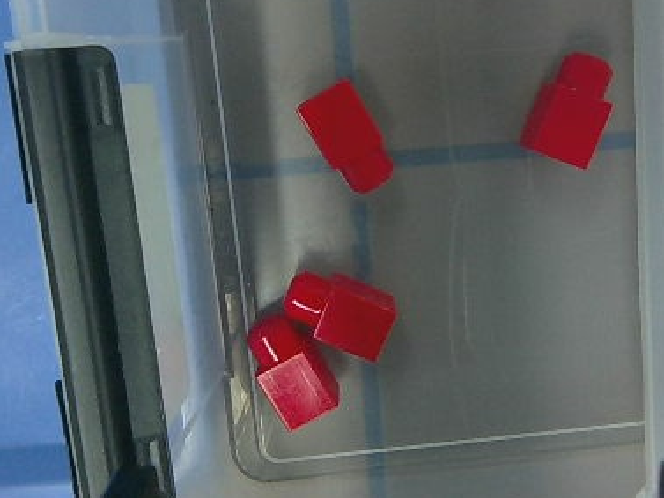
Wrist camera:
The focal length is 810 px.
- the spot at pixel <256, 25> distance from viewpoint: 16.7 inches
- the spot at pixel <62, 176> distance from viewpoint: 9.5 inches
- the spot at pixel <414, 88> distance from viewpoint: 17.1 inches
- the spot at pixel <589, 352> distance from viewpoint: 18.5 inches
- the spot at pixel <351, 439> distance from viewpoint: 18.9 inches
